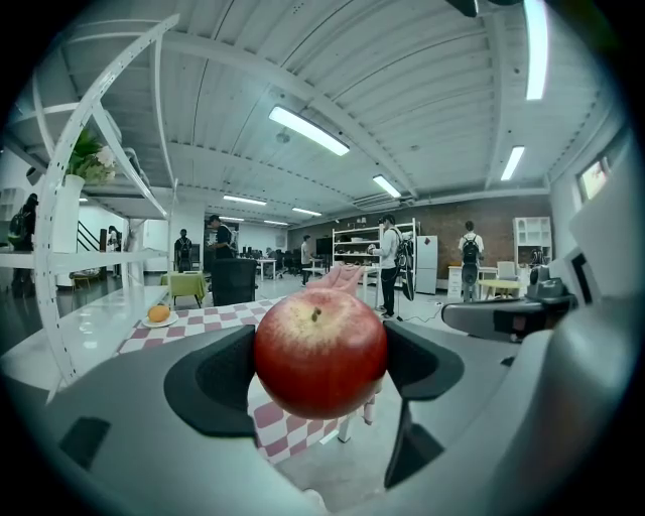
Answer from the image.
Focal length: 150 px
How far is the surface at (183, 219) from where the picture was taken? Answer: 3.75 m
Check which of the surface at (296, 147) and the surface at (378, 123) is farther from the camera. Answer: the surface at (296, 147)
The surface at (443, 265) and the surface at (273, 266): which is further from the camera? Answer: the surface at (273, 266)
Looking at this photo, what's the depth of the surface at (338, 227)? Answer: 6.06 m
Checking: how far is the surface at (289, 256) from my camera right now? Answer: 6.26 m
